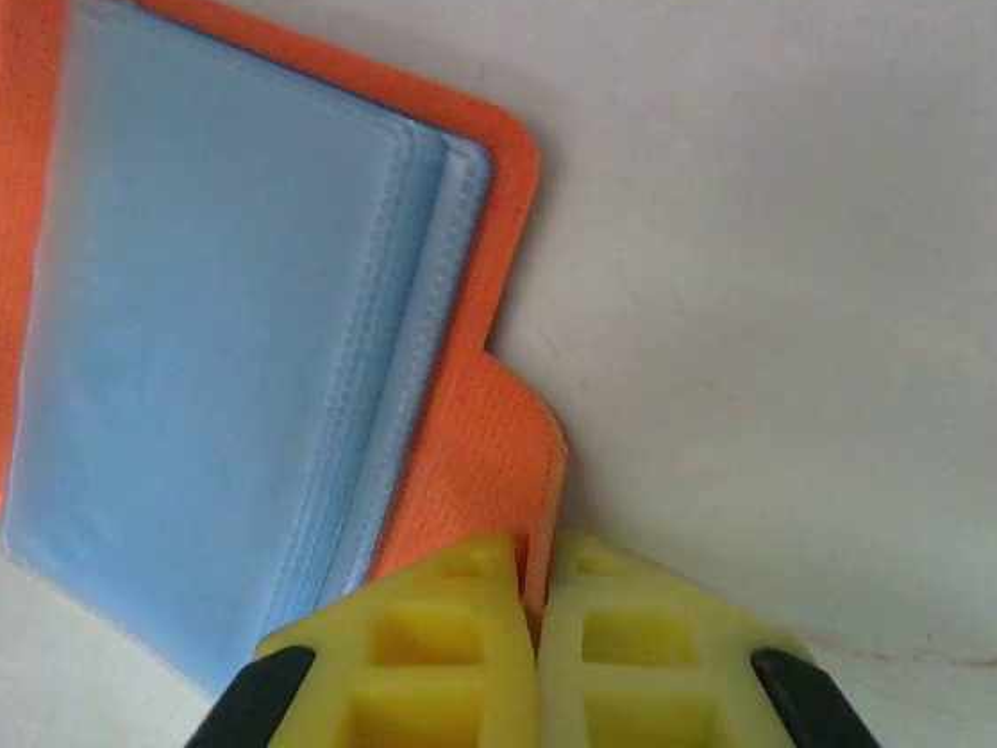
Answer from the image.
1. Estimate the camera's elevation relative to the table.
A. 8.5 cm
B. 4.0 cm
A. 8.5 cm
